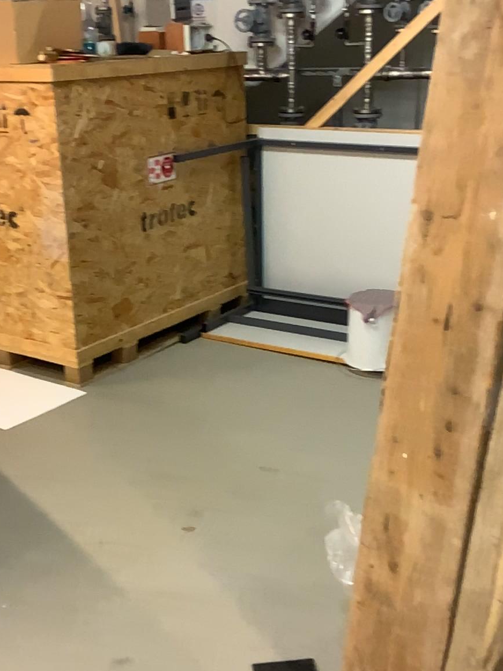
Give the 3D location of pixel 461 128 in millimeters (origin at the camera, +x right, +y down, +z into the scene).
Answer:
(388, -382, 1713)

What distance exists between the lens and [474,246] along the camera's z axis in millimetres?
1708

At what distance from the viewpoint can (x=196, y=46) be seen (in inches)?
188

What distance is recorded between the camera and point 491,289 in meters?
1.69

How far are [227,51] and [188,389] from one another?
1.90 metres

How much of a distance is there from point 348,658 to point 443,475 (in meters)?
0.54

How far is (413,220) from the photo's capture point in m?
1.86

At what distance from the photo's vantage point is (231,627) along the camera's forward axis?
8.00 ft

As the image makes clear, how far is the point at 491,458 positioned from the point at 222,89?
3.40 metres

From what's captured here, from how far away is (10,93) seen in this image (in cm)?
384

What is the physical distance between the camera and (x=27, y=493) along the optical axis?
124 inches

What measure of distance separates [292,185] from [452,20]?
3181mm

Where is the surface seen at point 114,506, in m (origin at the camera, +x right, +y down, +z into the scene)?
(-0.46, 0.57, 3.07)

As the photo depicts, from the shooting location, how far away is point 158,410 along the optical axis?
12.5 ft

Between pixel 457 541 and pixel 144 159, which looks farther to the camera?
pixel 144 159

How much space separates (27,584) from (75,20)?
8.19ft

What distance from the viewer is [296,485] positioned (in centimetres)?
321

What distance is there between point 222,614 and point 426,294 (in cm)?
115

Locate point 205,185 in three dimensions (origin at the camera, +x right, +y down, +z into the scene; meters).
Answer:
(-0.24, -0.77, 4.72)
